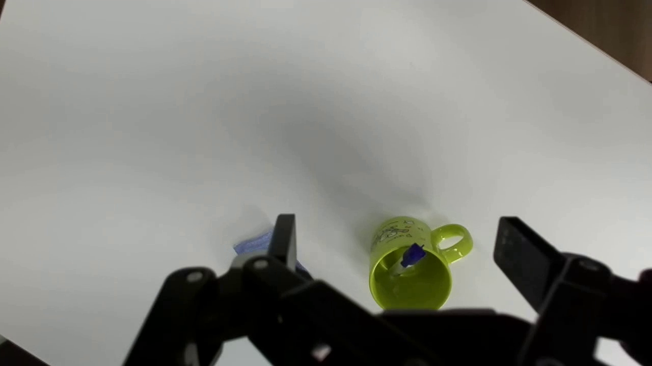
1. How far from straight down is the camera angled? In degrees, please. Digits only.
16
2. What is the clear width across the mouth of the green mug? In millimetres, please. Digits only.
81
